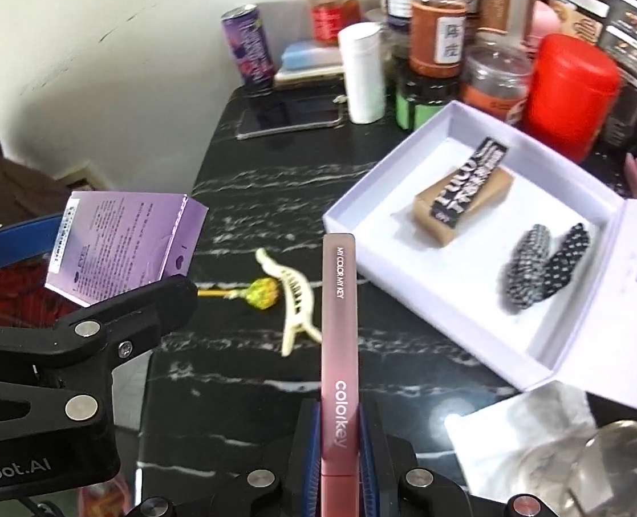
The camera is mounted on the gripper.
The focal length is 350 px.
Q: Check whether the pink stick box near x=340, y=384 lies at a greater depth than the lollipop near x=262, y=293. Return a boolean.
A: false
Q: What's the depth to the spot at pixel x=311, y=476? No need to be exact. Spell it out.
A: three inches
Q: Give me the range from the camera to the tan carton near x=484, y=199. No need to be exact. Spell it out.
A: twelve inches
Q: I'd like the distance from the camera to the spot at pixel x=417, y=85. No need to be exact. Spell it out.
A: fourteen inches
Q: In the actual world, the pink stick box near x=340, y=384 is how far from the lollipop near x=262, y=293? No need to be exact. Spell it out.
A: eight inches
